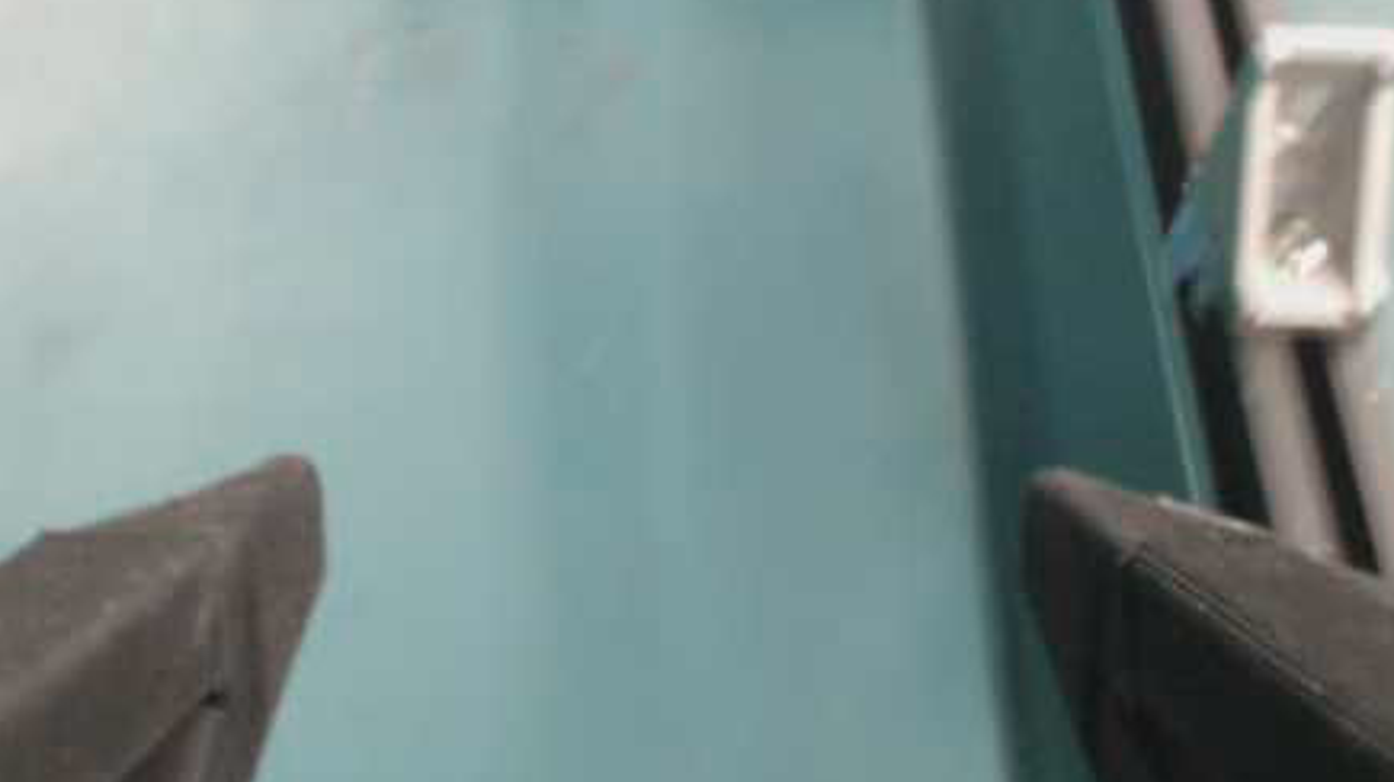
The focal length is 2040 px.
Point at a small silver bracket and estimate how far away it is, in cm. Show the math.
Pixel: (1289, 190)
Edge pixels: (1281, 333), (1307, 26)
Span in pixels = sqrt((1307 - 1281)^2 + (333 - 26)^2) = 308 px
Actual span ≈ 4.0 cm
Depth = focal length * actual span / span in pixels = 2040 * 4.0 / 308 = 26.5 cm
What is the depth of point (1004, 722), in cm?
27.1
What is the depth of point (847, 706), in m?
0.272
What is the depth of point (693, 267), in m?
0.315
